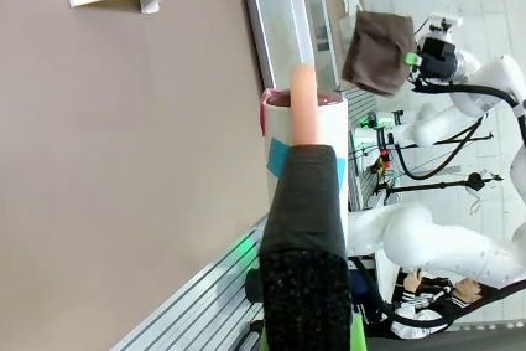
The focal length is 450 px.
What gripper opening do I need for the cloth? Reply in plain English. The width across the cloth works out to 11.0 cm.
